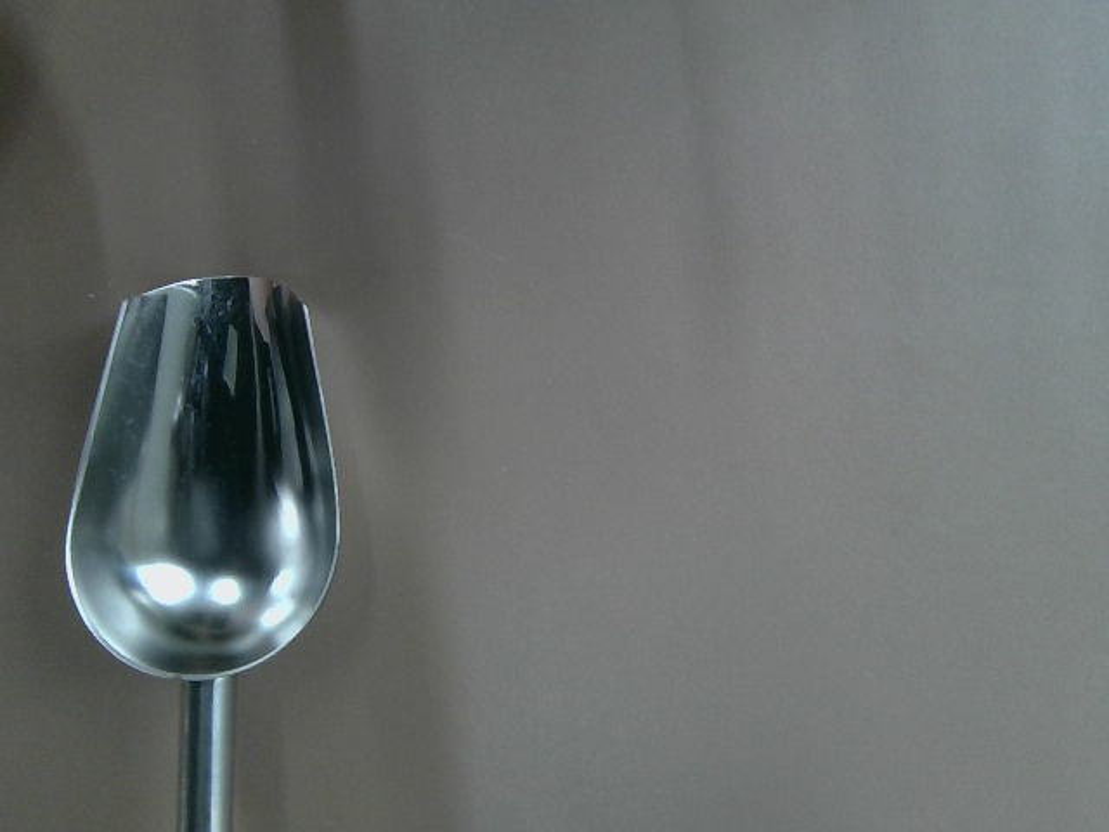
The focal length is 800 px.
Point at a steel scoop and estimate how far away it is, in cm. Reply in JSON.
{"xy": [200, 503], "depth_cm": 29.5}
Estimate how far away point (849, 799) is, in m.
0.35
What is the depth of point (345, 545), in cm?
33.6
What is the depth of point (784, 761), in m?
0.35
